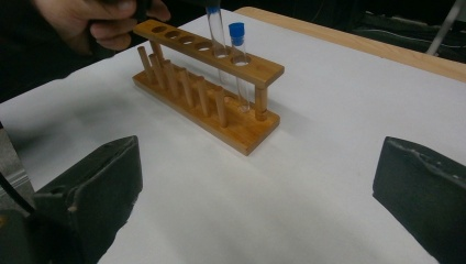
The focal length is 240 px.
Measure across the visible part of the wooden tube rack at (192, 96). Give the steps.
True span ≈ 20.2 cm
Opposite edges: (144, 67), (277, 114)
Span in pixels = √((277 - 144)² + (114 - 67)²) = 141 px
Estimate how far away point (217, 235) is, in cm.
21.8
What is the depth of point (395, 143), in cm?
7.8
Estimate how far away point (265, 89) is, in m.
0.262
